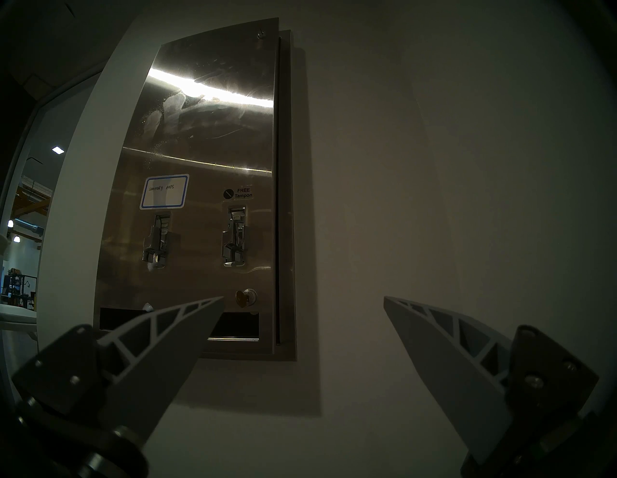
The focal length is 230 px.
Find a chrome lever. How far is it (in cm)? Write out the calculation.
Position in the image: (234, 249)
Opposite edges: (233, 266), (234, 208)
Size in the image = sqrt((234 - 233)**2 + (266 - 208)**2) = 58 px
Physical size ~ 8.5 cm
Depth = focal length * physical size / size in the image = 230 * 8.5 / 58 = 33.7 cm
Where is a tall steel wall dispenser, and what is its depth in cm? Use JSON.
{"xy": [200, 218], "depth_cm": 34.1}
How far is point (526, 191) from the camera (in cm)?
35.6
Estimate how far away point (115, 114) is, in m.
0.50
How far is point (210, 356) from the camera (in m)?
0.30
